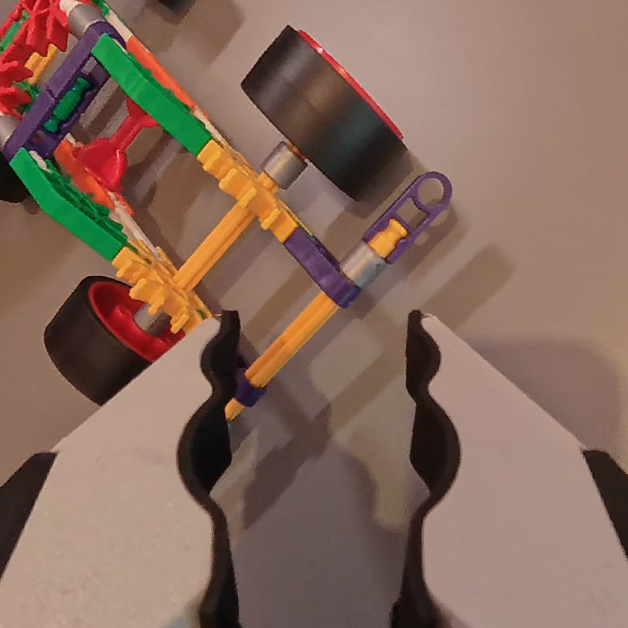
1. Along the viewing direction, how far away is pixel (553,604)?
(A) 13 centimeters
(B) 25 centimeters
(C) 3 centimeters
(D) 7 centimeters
D
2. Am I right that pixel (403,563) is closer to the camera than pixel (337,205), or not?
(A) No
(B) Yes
B
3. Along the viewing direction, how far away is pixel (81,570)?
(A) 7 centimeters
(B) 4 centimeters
A
